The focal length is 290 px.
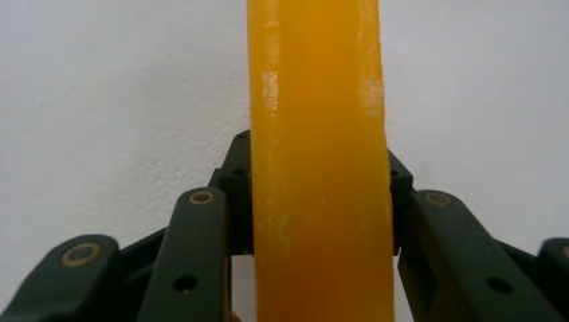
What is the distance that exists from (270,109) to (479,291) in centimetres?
5.6

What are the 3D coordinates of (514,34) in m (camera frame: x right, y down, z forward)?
(0.108, -0.059, 0.134)

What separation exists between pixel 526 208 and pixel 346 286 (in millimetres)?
110

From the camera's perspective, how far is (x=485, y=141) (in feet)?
0.425

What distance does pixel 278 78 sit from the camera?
0.239ft

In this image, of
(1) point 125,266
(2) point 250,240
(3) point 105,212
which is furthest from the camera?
(3) point 105,212

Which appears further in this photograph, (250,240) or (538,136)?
(538,136)

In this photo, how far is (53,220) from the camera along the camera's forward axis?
0.400 feet

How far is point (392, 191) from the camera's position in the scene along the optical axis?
80 millimetres

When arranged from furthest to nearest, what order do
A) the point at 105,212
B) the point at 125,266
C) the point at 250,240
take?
1. the point at 105,212
2. the point at 250,240
3. the point at 125,266

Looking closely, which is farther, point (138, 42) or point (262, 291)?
point (138, 42)

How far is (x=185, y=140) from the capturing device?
12.6cm

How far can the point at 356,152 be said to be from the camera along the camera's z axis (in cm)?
7.2

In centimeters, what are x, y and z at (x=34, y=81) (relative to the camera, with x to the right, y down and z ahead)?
(-10.9, -3.5, 12.6)

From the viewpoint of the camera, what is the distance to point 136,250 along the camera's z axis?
0.226 feet

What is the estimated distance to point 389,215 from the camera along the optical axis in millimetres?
73

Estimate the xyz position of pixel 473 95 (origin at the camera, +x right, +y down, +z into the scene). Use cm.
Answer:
(8.6, -2.9, 13.1)

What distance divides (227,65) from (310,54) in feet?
0.217

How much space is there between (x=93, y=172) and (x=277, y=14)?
0.104 m

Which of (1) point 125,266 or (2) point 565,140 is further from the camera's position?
(2) point 565,140

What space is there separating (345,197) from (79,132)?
119mm

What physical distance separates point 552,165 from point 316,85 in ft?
0.422

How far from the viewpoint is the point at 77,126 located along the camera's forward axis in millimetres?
125
